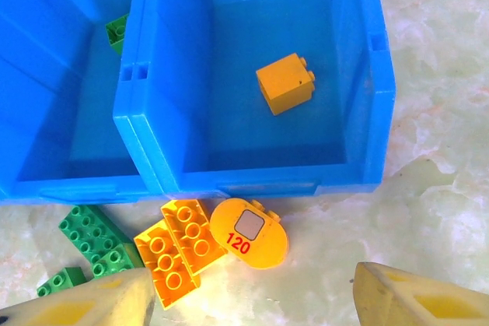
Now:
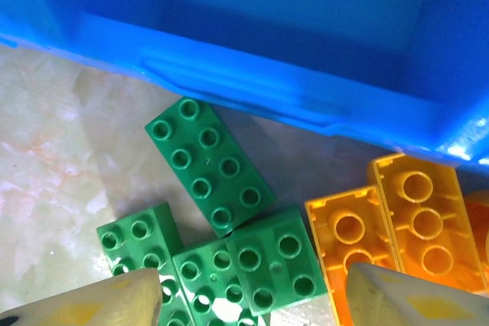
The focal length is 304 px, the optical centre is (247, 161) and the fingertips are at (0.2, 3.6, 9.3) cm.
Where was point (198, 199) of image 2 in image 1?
[84, 253]
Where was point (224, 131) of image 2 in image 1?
[94, 216]
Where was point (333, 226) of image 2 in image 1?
[150, 246]
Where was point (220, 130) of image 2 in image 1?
[91, 216]
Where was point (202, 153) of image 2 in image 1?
[85, 230]
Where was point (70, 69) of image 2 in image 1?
[26, 211]
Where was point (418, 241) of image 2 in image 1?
[191, 241]
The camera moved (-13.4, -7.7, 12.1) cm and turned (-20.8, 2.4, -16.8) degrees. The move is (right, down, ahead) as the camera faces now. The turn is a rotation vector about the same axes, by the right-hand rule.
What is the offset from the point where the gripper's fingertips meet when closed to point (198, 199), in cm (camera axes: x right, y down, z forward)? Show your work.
Match in image 1: (84, 253)
Lens distortion: small
With the camera's turn undone = (84, 253) rotated by (20.8, -2.4, 16.8) degrees = (66, 89)
Parallax in x = 66 − 198 = -132 px
Pixels from centre = 66 − 247 = -181 px
Depth = (focal length × move right − pixels from centre × move ahead) ÷ parallax = (304 × (-13.4) − (-181) × 12.1) ÷ (-132) = (-4073.6 − (-2190.1)) ÷ (-132) = -1883.5 ÷ (-132) = 14.3 cm
Right of the camera = (x − centre x) × depth ÷ focal length = (198 − 247) × 14.3 ÷ 304 = -2.3 cm
Down from the camera = (y − centre y) × depth ÷ focal length = (199 − 161) × 14.3 ÷ 304 = 1.8 cm
Offset = (right, down, depth) − fingertips = (-2.3, 1.8, 14.3) − (0.2, 3.6, 9.3) = (-2.5, -1.8, 5.0) cm
Would closing now pinch that exact spot? no
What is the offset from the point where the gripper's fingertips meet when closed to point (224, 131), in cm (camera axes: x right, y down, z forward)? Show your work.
Match in image 1: (94, 216)
Lens distortion: small
With the camera's turn undone = (94, 216) rotated by (20.8, -2.4, 16.8) degrees = (80, 55)
Parallax in x = 80 − 224 = -144 px
Pixels from centre = 80 − 247 = -167 px
Depth = (focal length × move right − pixels from centre × move ahead) ÷ parallax = (304 × (-13.4) − (-167) × 12.1) ÷ (-144) = (-4073.6 − (-2020.7)) ÷ (-144) = -2052.9 ÷ (-144) = 14.3 cm
Right of the camera = (x − centre x) × depth ÷ focal length = (224 − 247) × 14.3 ÷ 304 = -1.1 cm
Down from the camera = (y − centre y) × depth ÷ focal length = (131 − 161) × 14.3 ÷ 304 = -1.4 cm
Offset = (right, down, depth) − fingertips = (-1.1, -1.4, 14.3) − (0.2, 3.6, 9.3) = (-1.3, -5.0, 5.0) cm
Would closing now pinch that exact spot? no
